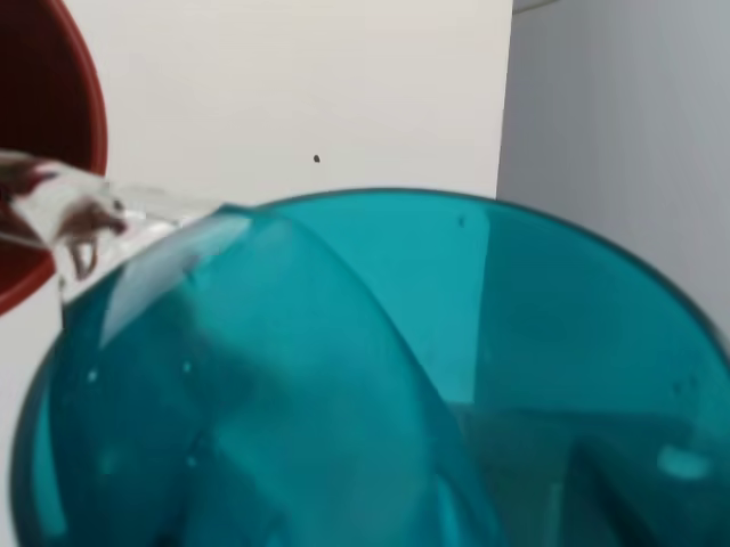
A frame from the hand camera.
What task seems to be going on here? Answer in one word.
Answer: Pouring
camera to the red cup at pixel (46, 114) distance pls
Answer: About 15.0 cm.
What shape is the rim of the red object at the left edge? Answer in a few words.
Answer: Round and curved
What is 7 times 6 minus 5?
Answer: 7 times 6 minus 5 is 37.
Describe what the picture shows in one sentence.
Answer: A close-up of see-through teal curved plastic in front of a white surface, with clear liquid seeming to flow toward a round red container at the left edge.
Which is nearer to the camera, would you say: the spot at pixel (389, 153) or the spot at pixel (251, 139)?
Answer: The spot at pixel (251, 139).
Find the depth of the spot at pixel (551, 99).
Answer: About 56.4 cm.
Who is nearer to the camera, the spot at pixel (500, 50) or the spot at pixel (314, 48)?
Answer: The spot at pixel (314, 48).
